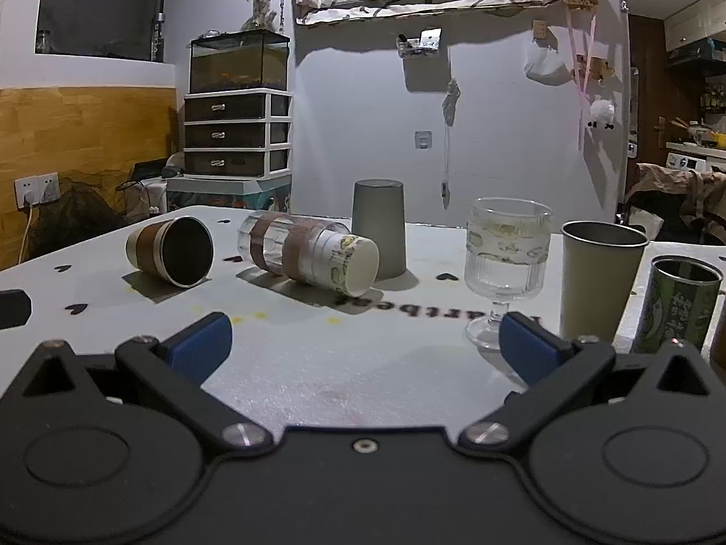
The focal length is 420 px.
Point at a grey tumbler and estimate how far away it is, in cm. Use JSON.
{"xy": [376, 201], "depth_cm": 49.1}
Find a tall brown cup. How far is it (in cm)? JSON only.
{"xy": [175, 249], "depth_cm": 44.2}
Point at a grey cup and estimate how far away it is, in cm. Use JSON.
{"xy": [603, 254], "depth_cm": 28.9}
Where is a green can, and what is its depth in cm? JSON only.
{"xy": [683, 287], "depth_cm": 25.6}
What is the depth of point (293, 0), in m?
1.311
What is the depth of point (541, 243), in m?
0.308
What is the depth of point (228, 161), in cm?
126.3
